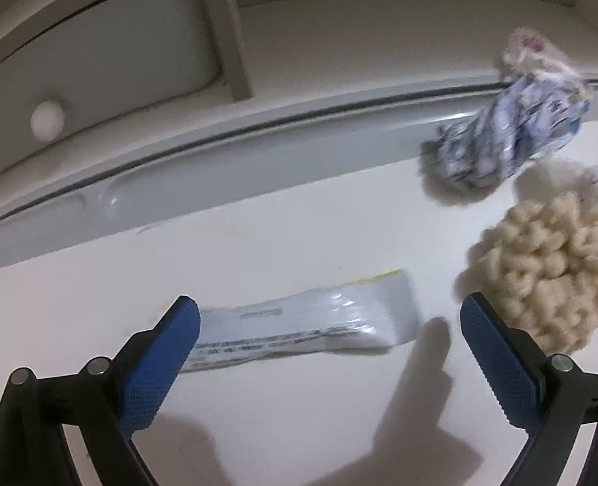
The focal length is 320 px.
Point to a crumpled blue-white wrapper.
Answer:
(498, 139)

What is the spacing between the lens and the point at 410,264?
128 mm

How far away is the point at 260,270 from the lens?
0.134 meters

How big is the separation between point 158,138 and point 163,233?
61 millimetres

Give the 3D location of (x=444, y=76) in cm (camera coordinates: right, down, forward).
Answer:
(9.2, -10.5, 17.0)

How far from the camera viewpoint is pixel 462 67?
6.84 inches

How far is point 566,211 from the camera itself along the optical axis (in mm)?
99

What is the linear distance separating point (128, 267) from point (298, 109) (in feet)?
0.398

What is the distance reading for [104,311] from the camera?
13.3cm

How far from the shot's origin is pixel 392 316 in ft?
0.396

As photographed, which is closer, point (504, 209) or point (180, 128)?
point (504, 209)

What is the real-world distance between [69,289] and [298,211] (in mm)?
129

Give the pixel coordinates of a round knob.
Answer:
(47, 121)

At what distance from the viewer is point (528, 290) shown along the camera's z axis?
100mm

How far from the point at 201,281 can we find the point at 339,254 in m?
0.060

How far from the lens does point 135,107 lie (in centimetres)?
17.7

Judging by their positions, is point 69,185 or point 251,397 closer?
point 251,397

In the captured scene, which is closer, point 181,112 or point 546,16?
point 181,112

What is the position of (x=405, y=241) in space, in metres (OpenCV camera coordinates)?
(0.045, 0.000, 0.132)

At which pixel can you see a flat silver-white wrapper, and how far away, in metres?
[304,323], 0.123 metres
